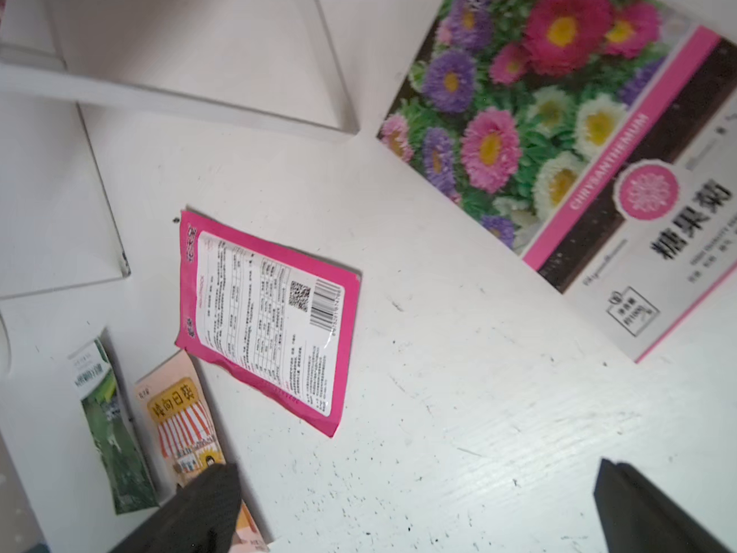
If I'm looking through this camera, how far away is the spot at pixel x=660, y=452, in centimetres?

16.5 cm

What's the as-the-crow-flies distance from the spot at pixel x=256, y=535 to the spot at pixel x=306, y=330, in centimetres?

19.1 cm

please estimate depth for the spot at pixel x=256, y=535
Give it in centimetres.

34.4 cm

How far back from the lens is the spot at pixel x=525, y=529, in centimetres?

20.9 cm

how far away is the spot at pixel x=516, y=145 from the camera in this shot
Give it in centimetres.

17.9 cm

Which is farther from the spot the photo was taken from, the spot at pixel x=709, y=422 or the spot at pixel x=306, y=330?

the spot at pixel x=306, y=330

